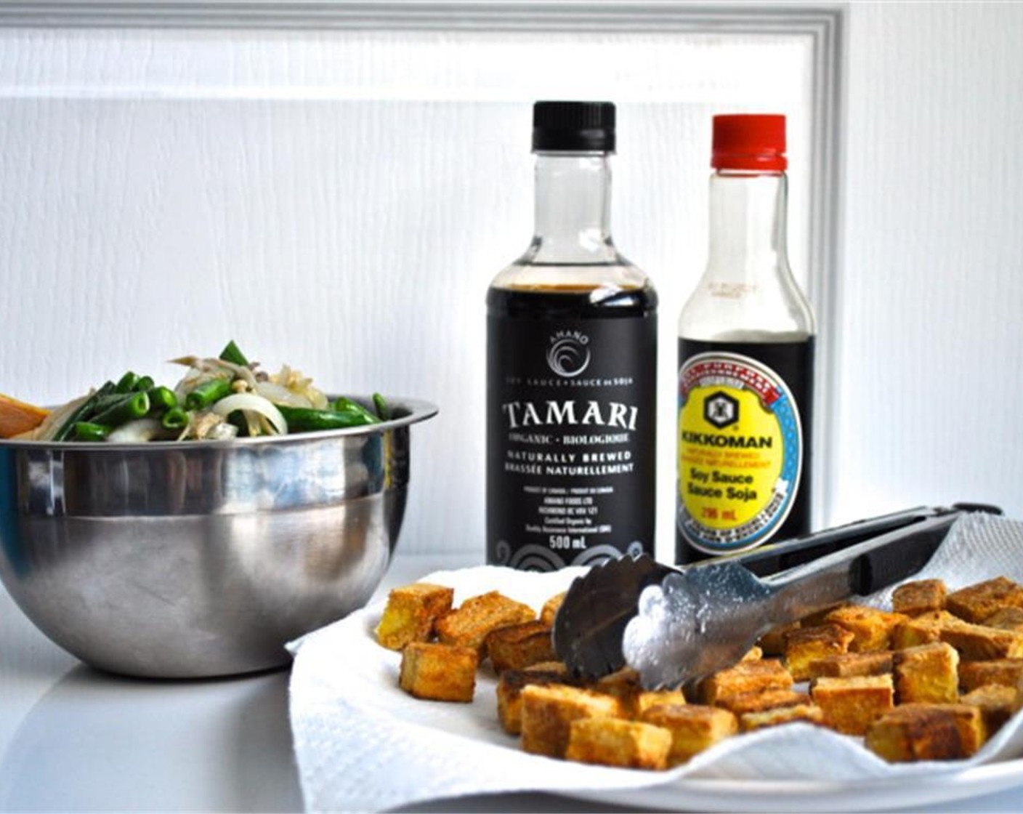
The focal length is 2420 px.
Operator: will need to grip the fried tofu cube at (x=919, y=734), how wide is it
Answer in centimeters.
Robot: 1.9 centimetres
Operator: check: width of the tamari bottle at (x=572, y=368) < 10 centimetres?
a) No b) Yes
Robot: b
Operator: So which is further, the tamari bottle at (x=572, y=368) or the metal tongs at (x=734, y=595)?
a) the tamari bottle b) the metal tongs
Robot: a
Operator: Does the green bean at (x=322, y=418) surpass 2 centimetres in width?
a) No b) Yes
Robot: a
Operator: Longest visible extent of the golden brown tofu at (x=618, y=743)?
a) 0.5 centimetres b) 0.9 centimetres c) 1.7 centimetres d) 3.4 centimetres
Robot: d
